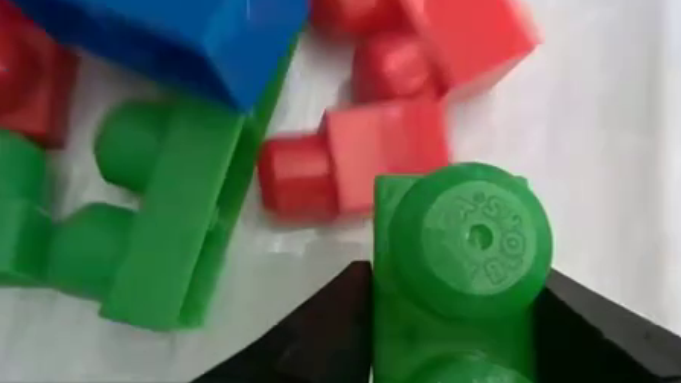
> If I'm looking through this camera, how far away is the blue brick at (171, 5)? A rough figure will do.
113mm
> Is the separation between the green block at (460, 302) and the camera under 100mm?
yep
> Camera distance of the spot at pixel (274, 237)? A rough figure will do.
170mm
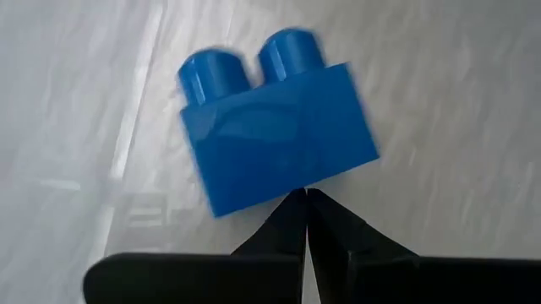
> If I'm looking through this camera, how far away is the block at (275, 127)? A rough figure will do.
86mm
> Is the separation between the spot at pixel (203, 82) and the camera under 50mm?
nope
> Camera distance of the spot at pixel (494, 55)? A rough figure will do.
150mm
